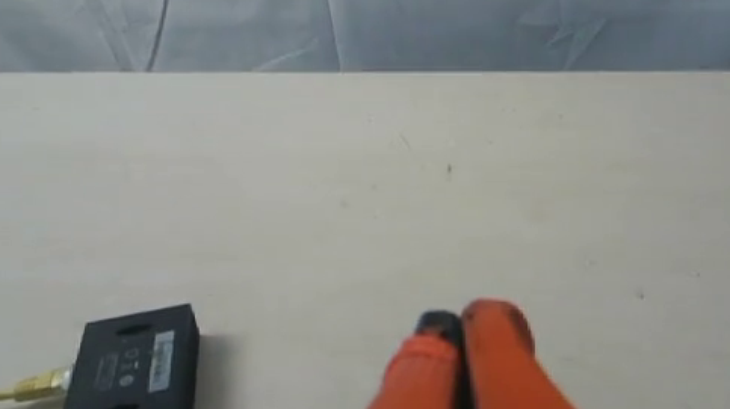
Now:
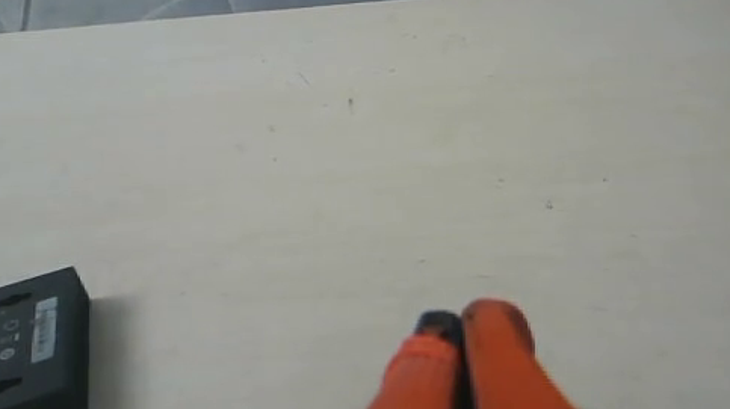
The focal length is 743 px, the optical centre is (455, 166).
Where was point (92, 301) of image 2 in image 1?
[202, 336]
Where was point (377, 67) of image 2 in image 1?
[475, 137]
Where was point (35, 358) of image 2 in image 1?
[152, 387]
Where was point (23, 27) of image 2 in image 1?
[149, 68]
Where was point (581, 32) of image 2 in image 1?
[678, 121]
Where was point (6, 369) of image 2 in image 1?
[125, 394]
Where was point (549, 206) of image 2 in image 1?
[639, 293]
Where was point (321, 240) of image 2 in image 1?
[414, 302]
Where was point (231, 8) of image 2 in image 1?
[341, 67]
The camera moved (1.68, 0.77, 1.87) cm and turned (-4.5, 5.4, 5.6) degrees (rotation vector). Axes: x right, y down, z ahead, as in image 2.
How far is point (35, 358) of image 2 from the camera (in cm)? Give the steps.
Match in image 1: (152, 387)
Lens distortion: small
With the camera's turn undone = (152, 387) rotated by (4.5, -5.4, -5.6) degrees = (96, 365)
Shift in x = 96 − 35 = 61 px
Pixels from centre = 96 − 455 = -359 px
Depth = (focal length × move right − pixels from centre × move ahead) / shift = (743 × 1.68 − (-359) × 1.87) / 61 = (1248.24 − (-671.33)) / 61 = 1919.57 / 61 = 31.5 cm
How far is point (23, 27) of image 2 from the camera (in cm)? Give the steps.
Match in image 1: (149, 68)
Lens distortion: small
With the camera's turn undone = (149, 68) rotated by (4.5, -5.4, -5.6) degrees = (47, 38)
Shift in x = 47 − 23 = 24 px
Pixels from centre = 47 − 455 = -408 px
Depth = (focal length × move right − pixels from centre × move ahead) / shift = (743 × 1.68 − (-408) × 1.87) / 24 = (1248.24 − (-762.96)) / 24 = 2011.2 / 24 = 83.8 cm
